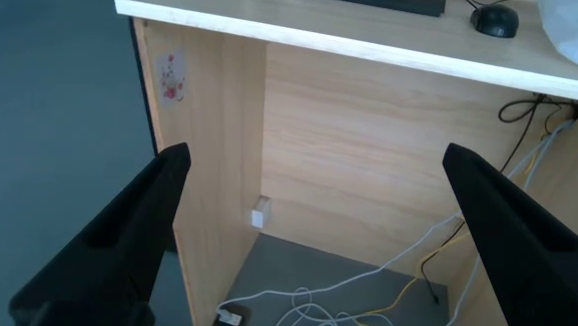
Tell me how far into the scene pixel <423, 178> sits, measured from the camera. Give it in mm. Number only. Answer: 882
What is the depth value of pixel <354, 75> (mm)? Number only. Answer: 786
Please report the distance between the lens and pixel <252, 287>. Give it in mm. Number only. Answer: 1038
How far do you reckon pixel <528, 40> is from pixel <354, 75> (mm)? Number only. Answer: 416
